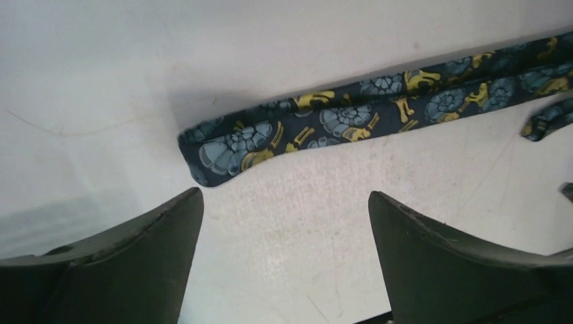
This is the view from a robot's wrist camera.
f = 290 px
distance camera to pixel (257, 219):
27.8 cm
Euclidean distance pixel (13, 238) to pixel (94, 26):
18.0 cm
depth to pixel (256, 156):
22.2 cm
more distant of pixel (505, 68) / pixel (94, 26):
pixel (505, 68)
